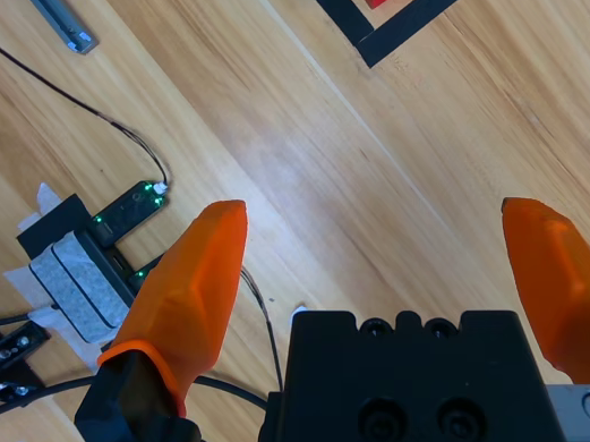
Question: how long the small circuit board is (cm)?
Answer: 6 cm.

Question: Is the breadth of the small circuit board smaller than 4 cm?
Answer: Yep.

Question: From the camera, how far is the small circuit board (cm)?
Answer: 32 cm.

